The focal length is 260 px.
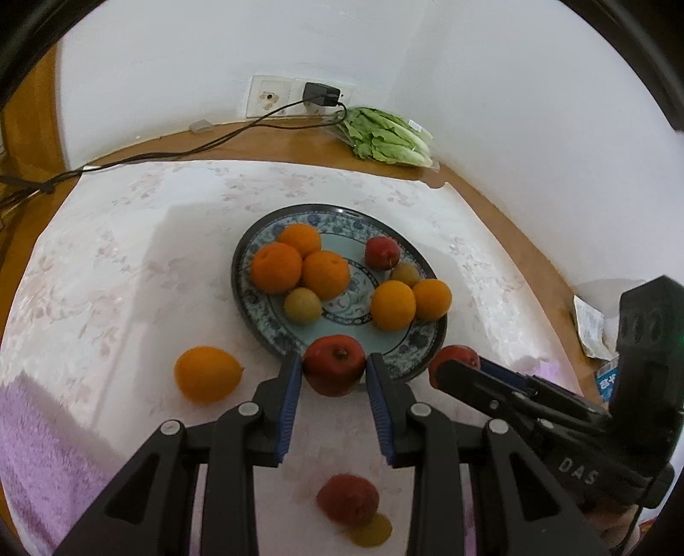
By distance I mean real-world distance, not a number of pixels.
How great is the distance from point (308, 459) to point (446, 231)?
0.317 m

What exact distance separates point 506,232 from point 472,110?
1.025ft

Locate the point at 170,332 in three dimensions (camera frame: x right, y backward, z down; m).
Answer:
(-0.105, -0.147, 0.026)

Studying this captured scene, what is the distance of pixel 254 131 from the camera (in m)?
0.371

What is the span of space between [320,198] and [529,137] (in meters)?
0.529

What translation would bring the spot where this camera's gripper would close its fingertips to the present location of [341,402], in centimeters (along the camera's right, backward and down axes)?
(0.6, -2.6, 3.6)

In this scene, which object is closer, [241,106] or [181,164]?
[181,164]

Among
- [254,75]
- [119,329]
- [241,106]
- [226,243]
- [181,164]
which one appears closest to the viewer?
[119,329]

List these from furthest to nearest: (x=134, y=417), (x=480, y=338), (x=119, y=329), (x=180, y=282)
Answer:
(x=480, y=338) → (x=180, y=282) → (x=119, y=329) → (x=134, y=417)

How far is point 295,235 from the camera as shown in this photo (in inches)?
7.37

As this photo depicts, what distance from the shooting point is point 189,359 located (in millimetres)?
118

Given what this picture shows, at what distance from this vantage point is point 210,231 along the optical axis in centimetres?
20.8

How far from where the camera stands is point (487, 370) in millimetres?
145

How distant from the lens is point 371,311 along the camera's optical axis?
0.188 metres

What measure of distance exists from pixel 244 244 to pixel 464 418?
0.219m

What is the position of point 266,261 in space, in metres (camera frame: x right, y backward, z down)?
(-0.042, -0.164, -0.020)

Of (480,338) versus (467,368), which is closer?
(467,368)

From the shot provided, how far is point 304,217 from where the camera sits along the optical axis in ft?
0.770

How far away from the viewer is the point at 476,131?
1.545 ft

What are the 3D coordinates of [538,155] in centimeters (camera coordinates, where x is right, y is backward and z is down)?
(46.6, -39.1, -30.9)

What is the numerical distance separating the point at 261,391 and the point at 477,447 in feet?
0.253

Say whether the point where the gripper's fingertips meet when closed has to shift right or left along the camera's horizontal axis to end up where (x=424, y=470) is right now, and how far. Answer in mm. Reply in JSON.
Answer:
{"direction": "right", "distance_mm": 24}

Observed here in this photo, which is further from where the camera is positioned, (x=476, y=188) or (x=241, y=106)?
(x=476, y=188)

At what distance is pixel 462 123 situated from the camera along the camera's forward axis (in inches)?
19.14

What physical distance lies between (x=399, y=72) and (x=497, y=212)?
0.458 metres

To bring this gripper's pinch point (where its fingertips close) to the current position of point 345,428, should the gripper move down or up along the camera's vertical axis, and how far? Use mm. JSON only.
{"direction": "down", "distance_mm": 50}

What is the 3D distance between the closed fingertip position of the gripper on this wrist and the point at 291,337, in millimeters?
45
